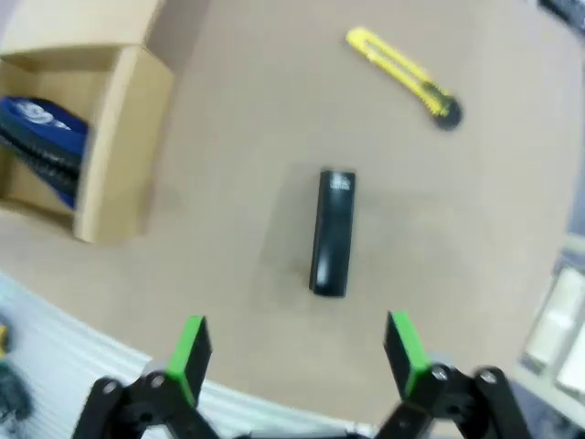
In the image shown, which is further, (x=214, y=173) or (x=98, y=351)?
(x=98, y=351)

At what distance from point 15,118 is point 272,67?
0.908 feet

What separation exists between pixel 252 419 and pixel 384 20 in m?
0.595

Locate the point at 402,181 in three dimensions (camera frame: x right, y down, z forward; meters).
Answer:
(0.109, -0.044, 0.315)

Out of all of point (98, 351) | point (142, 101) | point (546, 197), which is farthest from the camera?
point (98, 351)

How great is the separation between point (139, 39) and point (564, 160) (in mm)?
480

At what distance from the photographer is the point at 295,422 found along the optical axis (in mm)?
476

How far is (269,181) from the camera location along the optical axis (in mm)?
321

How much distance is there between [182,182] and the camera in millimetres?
324

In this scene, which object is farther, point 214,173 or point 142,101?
point 214,173

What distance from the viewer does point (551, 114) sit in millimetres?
300

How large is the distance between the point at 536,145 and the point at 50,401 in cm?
95.7

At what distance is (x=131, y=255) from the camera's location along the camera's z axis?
33.2 centimetres

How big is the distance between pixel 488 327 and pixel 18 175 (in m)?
0.624

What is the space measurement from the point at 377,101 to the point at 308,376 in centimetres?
29.7

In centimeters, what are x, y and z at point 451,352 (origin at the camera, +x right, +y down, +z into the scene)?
(17.8, 14.3, 32.4)

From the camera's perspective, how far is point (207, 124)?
32.1 cm

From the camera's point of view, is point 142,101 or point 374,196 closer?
point 142,101

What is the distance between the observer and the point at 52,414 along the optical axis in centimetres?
50.7

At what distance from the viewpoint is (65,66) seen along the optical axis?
0.304m

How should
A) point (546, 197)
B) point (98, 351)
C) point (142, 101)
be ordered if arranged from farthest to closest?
point (98, 351)
point (546, 197)
point (142, 101)

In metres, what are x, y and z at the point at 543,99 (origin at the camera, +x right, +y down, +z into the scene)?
(0.307, -0.155, 0.300)

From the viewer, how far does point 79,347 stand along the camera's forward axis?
1.589 feet
